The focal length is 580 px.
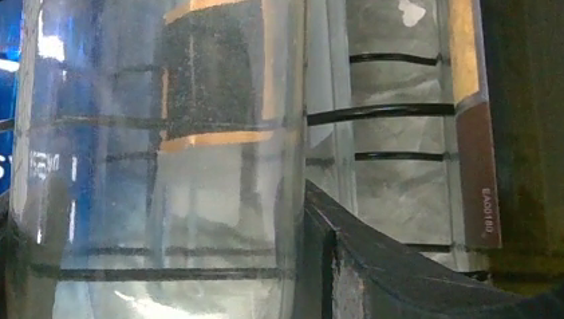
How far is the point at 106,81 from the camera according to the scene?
0.104 metres

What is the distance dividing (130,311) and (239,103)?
0.043 meters

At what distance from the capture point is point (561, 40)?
105 mm

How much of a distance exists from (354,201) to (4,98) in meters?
0.151

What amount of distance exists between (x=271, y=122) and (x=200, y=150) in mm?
15

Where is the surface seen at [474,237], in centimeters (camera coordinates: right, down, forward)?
(3.7, 1.5, 12.2)

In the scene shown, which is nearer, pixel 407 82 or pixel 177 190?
pixel 177 190

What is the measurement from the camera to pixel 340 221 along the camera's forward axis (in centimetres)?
11.4

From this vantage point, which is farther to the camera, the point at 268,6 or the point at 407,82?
the point at 407,82

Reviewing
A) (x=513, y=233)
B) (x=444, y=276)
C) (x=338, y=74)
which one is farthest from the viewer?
(x=338, y=74)

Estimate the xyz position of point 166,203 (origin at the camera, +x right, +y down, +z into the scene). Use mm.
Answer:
(-21, 8, 106)

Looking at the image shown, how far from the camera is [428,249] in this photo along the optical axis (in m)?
0.256

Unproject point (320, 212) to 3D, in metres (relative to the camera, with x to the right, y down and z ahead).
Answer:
(0.007, 0.010, 0.119)

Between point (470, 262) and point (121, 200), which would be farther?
point (470, 262)

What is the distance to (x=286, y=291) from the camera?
115 millimetres

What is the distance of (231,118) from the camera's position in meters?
0.110

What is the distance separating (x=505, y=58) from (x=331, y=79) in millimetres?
140

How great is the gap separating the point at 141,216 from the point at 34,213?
0.021m

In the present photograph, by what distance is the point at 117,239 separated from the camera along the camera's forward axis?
10.4 cm

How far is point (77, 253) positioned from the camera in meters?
0.103

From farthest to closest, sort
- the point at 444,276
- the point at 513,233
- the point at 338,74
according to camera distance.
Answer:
the point at 338,74 > the point at 513,233 > the point at 444,276

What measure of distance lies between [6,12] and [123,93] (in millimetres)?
136

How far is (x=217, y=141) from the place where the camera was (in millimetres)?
109
